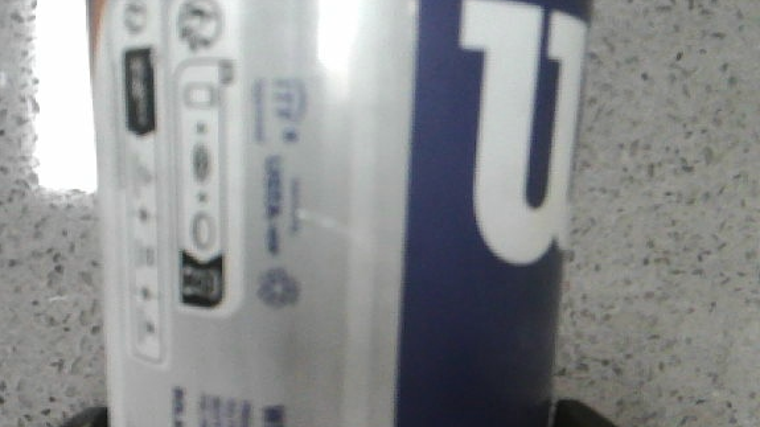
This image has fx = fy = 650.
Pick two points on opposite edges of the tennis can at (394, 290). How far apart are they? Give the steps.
Actual span ≈ 6.0 cm
Opposite edges: (105, 290), (559, 290)
Apparent span = 559 - 105 = 454 px
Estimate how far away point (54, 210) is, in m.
0.14
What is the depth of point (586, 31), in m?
0.08
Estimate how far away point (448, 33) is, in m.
0.07
